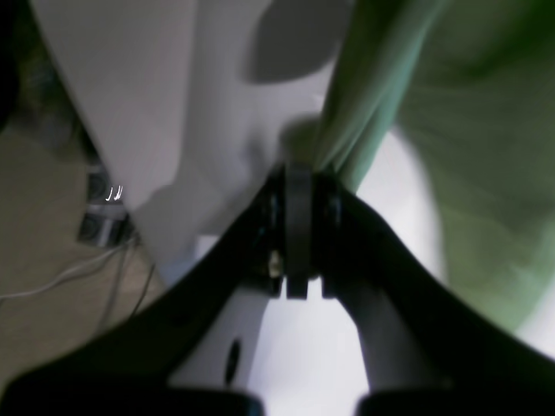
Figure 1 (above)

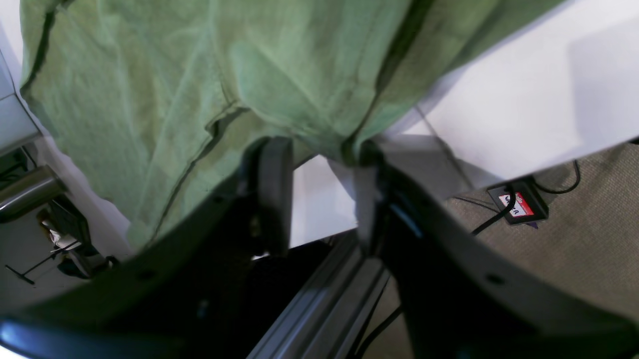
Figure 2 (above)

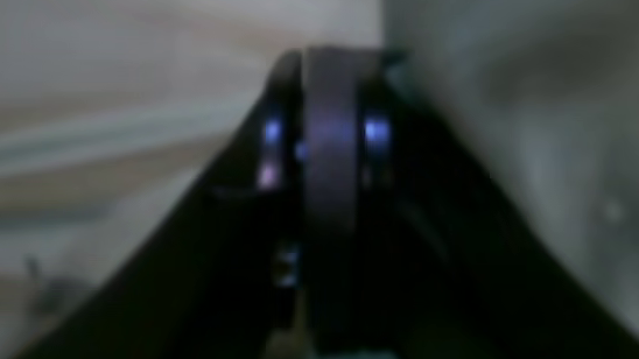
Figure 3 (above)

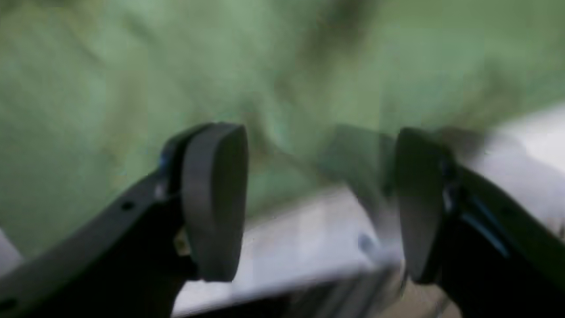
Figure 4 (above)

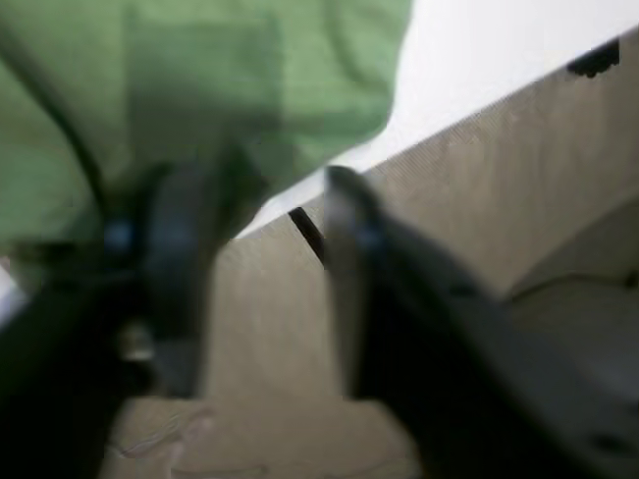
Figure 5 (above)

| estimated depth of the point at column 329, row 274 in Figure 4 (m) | 0.204 |
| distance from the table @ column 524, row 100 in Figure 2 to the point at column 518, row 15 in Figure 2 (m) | 0.025 |
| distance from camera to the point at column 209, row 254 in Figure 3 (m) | 0.073 |
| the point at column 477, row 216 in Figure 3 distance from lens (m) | 0.078 |
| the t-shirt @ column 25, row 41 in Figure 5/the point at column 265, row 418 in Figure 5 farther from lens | point at column 265, row 418 in Figure 5 |
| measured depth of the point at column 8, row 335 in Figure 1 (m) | 1.001 |
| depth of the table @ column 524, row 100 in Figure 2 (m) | 0.086 |
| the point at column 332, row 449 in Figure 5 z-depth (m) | 1.357 |
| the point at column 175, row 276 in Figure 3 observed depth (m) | 0.070 |
